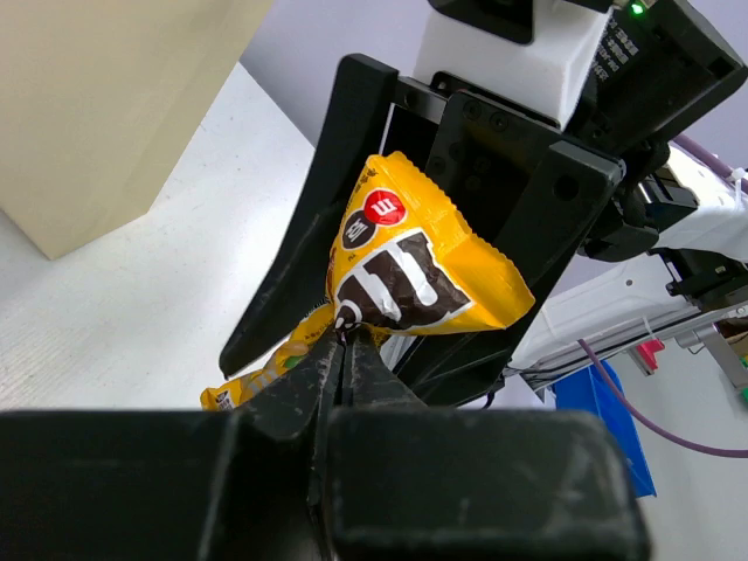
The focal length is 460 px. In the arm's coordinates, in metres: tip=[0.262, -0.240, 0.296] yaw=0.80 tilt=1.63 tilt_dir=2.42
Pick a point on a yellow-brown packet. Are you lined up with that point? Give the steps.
Yellow-brown packet: at (411, 271)
Where the gripper would land if lowered vertically: (63, 522)
Error right in the picture: about -0.008 m, after correcting for the viewing angle (in raw pixels, the point is right of the landing spot)
Error up in the picture: about -0.001 m
Picture right, in the arm's axes = (cos(yaw), sin(yaw)) = (cos(0.80), sin(0.80)) = (0.697, 0.717)
Picture up, in the arm's axes = (-sin(yaw), cos(yaw)) = (-0.717, 0.697)
Move = error right * picture right + error up * picture up = -0.008 * (0.697, 0.717) + (-0.001) * (-0.717, 0.697) = (-0.005, -0.006) m
Goal = tip + move = (0.262, -0.240) + (-0.005, -0.006) = (0.257, -0.246) m
Length of the move = sqrt((-0.005)^2 + (-0.006)^2) = 0.008 m
Lined up (within 0.02 m)? 0.008 < 0.02, so yes
